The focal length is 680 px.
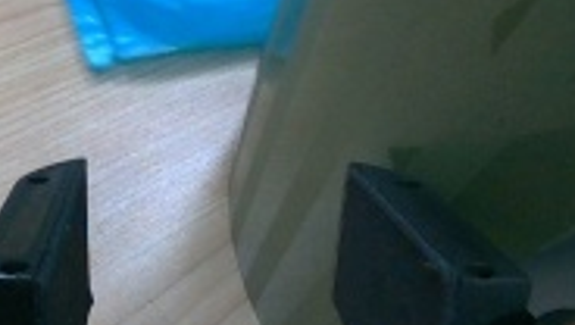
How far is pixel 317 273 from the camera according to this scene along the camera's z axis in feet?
0.452

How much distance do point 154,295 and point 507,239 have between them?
0.326 ft

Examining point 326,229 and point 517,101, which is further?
point 326,229

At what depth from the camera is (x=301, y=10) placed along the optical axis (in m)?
0.131

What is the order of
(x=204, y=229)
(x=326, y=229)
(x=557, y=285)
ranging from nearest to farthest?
(x=557, y=285)
(x=326, y=229)
(x=204, y=229)

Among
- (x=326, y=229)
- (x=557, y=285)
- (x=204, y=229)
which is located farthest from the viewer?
(x=204, y=229)

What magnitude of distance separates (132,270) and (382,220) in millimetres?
98

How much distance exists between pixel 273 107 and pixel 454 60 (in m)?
0.055

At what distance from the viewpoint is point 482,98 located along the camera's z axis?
10.1 cm

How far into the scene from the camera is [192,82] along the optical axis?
0.211m

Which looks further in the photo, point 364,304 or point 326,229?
point 326,229

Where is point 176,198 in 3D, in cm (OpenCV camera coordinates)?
(-3.1, 1.0, 18.6)

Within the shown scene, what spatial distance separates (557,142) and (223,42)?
140mm

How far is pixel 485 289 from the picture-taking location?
74mm

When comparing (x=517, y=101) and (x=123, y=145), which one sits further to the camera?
(x=123, y=145)

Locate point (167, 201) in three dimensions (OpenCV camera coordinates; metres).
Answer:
(-0.033, 0.011, 0.185)

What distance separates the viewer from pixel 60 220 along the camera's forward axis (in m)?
0.085

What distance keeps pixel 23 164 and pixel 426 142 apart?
0.398ft

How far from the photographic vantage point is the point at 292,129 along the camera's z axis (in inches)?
5.51

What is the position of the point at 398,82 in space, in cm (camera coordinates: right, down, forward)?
(1.4, -1.0, 9.6)

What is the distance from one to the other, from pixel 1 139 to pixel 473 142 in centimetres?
13.5

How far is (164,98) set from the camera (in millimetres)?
204

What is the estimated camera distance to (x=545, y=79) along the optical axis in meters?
0.093
